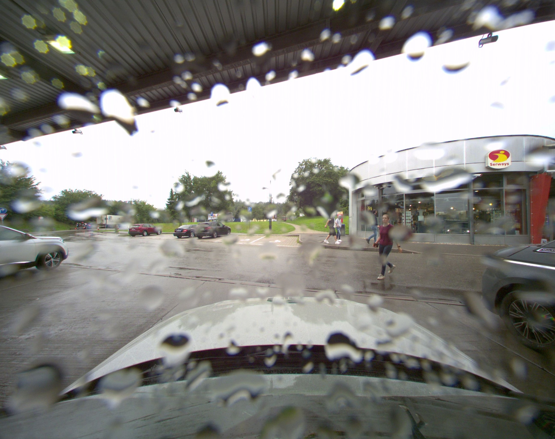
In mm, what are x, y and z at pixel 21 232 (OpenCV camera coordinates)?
(-7488, 405, 5993)

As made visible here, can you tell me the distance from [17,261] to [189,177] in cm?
5269

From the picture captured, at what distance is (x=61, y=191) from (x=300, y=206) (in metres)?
63.0

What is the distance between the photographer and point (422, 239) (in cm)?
1196

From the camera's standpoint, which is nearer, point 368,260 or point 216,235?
point 368,260

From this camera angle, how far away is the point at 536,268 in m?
2.34

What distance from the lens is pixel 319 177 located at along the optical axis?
41448mm

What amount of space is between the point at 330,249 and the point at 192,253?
688 cm

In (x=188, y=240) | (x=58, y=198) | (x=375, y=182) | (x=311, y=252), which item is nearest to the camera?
(x=311, y=252)

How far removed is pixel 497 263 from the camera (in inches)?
110

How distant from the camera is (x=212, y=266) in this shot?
23.5 ft

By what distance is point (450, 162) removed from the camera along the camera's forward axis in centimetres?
1103

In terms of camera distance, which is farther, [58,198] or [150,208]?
[150,208]

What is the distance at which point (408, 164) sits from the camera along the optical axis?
40.0 feet

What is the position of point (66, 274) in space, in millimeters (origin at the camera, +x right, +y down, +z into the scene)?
(-6347, 1632, 6122)

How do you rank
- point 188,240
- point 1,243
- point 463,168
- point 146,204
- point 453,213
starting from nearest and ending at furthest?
point 1,243 → point 463,168 → point 188,240 → point 453,213 → point 146,204

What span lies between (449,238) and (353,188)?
23.1ft

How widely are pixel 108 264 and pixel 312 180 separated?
121 ft

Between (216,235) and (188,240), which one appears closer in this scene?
(188,240)

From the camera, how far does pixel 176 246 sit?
21.3 metres

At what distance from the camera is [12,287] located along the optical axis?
4990mm

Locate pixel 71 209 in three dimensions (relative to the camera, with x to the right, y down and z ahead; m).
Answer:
(-55.54, -2.29, 54.95)

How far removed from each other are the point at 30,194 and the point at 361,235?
60021 mm
